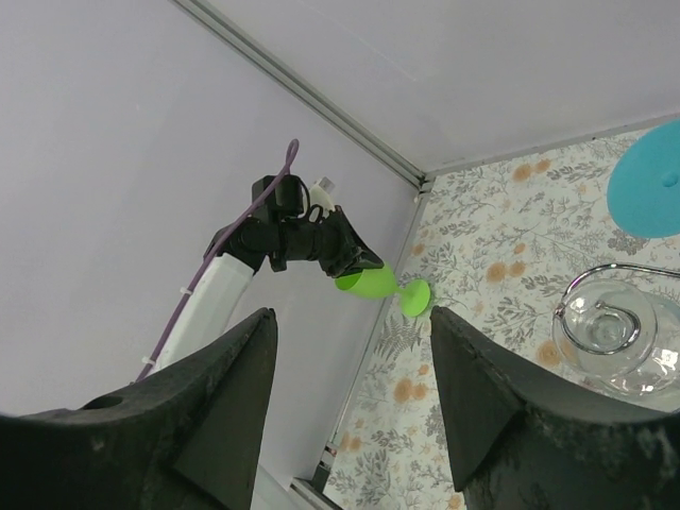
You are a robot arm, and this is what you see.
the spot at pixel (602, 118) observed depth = 28.2 in
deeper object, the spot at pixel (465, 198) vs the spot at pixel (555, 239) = the spot at pixel (465, 198)
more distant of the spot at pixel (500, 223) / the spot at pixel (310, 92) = the spot at pixel (310, 92)
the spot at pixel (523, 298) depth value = 27.8 in
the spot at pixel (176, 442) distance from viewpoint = 2.7 in
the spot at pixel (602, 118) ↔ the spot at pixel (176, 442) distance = 32.3 in
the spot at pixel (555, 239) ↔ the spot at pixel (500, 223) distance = 4.8 in
